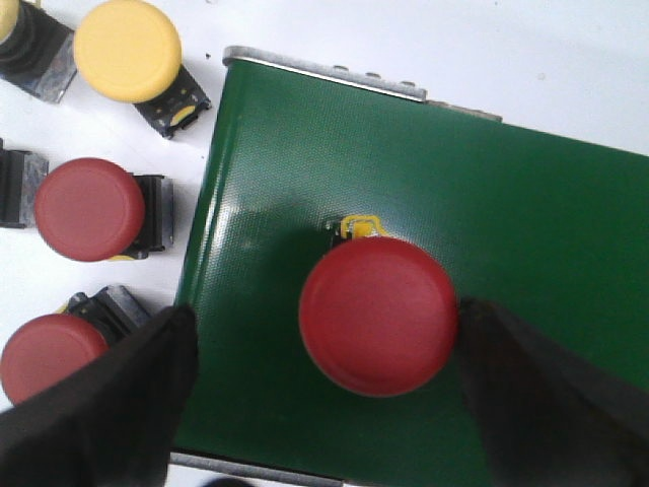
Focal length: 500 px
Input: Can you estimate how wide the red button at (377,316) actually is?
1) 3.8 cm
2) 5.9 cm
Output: 1)
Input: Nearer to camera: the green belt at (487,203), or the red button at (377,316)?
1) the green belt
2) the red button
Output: 2)
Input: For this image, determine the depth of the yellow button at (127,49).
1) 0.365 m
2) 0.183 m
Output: 2)
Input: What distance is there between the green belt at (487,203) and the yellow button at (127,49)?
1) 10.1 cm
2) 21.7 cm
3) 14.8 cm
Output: 3)
